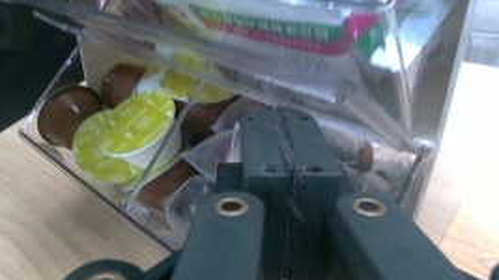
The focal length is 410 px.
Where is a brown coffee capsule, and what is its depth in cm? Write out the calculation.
Location: (71, 103)
Endpoints: (45, 140), (87, 88)
Span in the image = √((87 - 45)² + (140 - 88)²) = 67 px
Real span ≈ 4.9 cm
Distance = focal length · real span / span in the image = 410 · 4.9 / 67 = 30.0 cm
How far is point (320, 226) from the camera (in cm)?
8.1
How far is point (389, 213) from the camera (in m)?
0.07
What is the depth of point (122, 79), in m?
0.31
